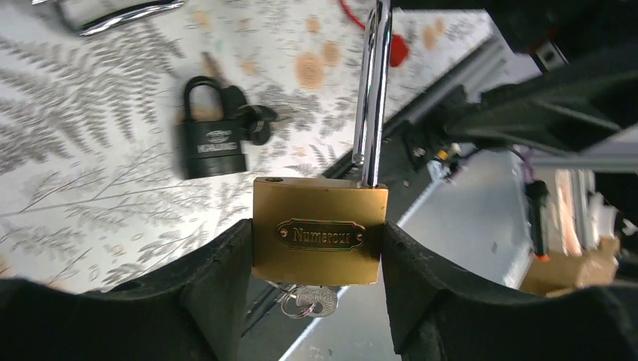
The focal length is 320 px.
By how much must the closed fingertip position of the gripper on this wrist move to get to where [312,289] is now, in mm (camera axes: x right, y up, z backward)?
(-2, -34, -12)

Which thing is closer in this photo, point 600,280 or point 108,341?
point 108,341

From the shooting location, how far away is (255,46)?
324 mm

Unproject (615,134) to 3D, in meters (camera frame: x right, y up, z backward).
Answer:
(0.136, 0.023, -0.148)

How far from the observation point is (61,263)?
9.24 inches

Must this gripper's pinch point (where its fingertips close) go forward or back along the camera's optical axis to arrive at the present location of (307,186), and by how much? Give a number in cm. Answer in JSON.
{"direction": "back", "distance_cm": 1.8}

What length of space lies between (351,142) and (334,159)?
3.6cm

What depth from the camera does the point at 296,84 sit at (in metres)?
0.359

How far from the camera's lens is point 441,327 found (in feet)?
0.220

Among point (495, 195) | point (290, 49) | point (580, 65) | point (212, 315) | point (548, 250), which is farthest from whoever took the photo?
point (548, 250)

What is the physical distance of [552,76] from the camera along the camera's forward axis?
12.6 centimetres

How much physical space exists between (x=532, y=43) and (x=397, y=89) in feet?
0.989

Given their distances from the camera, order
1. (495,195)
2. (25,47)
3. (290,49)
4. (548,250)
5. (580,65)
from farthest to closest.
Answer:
(548,250) > (495,195) > (290,49) > (25,47) > (580,65)

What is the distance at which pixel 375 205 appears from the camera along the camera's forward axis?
134mm

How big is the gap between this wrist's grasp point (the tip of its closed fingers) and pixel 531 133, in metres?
0.113

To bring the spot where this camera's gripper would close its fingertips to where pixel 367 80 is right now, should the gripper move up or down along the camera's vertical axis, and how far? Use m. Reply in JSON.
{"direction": "up", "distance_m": 0.060}

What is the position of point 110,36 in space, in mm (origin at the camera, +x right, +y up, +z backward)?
(-161, 114, -246)

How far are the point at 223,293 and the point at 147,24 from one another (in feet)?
0.851

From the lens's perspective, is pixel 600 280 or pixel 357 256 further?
pixel 600 280

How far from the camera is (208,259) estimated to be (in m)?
0.093

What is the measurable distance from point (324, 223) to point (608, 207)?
1.486 meters

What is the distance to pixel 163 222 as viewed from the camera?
0.913 feet

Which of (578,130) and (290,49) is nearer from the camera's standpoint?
(578,130)

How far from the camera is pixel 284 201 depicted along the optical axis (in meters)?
0.133

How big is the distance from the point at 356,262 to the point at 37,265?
234 millimetres

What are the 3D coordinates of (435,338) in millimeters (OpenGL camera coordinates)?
(25, -34, -71)

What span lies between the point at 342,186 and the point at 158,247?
21.2 cm
